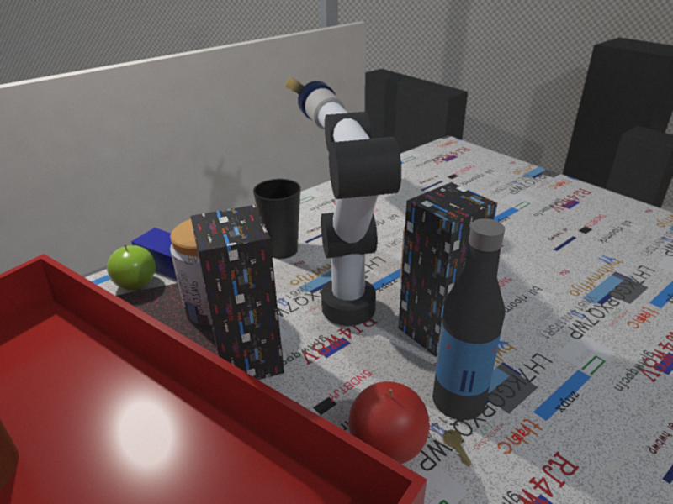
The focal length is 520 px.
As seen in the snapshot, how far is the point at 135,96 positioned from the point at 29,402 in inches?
26.87

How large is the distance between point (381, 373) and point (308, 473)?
159 millimetres

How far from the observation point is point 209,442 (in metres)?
0.55

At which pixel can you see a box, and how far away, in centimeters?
(241, 288), 54.5 centimeters

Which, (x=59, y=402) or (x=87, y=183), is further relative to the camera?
(x=87, y=183)

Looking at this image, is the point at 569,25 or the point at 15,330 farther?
the point at 569,25

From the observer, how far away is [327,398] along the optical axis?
601mm

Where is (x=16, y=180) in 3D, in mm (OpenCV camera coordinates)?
(-609, -137, 987)

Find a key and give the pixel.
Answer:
(456, 443)

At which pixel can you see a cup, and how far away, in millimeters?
(280, 214), 788 millimeters

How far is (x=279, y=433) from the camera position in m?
0.53

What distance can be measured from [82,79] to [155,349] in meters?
0.63

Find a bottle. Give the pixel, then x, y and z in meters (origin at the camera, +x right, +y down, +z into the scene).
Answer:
[471,328], at (0.130, 0.073, 0.499)

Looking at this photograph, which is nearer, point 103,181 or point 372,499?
point 372,499

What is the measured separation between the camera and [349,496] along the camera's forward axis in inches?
19.56

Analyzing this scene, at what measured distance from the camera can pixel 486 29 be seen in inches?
104.46

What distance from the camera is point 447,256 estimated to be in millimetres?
570

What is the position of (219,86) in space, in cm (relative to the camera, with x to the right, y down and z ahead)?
(-26.5, -37.7, 117.8)

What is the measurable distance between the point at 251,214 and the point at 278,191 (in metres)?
0.28

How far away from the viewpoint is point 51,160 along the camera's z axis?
1.01 metres

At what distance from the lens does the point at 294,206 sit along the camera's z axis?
0.79 meters
